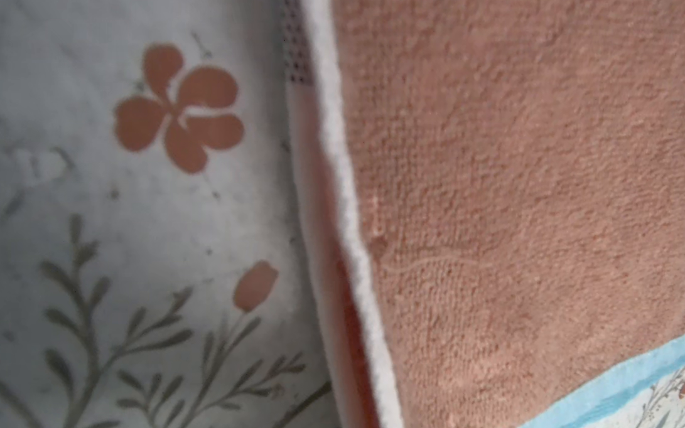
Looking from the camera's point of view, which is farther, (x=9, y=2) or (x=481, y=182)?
(x=481, y=182)

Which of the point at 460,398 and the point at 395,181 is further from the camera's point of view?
the point at 460,398

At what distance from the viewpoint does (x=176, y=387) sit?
0.263 ft

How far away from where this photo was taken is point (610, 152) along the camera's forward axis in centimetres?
9.4

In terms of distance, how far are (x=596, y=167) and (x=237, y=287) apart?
8.2cm

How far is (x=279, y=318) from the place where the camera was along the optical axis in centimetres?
8.4

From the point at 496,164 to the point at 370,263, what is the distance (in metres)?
0.03

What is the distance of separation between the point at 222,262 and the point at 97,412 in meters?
0.03

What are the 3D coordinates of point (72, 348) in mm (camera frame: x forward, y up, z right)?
(72, -20, -42)

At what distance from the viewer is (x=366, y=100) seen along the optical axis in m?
0.07

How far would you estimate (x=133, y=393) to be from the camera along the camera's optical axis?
3.05 inches

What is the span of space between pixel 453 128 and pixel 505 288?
0.131 feet

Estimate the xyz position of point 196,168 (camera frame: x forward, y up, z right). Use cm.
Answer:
(7.3, 0.6, -2.2)

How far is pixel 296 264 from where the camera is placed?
83mm

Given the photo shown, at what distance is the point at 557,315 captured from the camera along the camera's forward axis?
10.5cm

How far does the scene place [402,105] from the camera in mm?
76

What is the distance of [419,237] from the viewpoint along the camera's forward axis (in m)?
0.09

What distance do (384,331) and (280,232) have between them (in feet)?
0.10

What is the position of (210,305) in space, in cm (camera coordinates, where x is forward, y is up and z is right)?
(7.9, -1.6, -2.3)
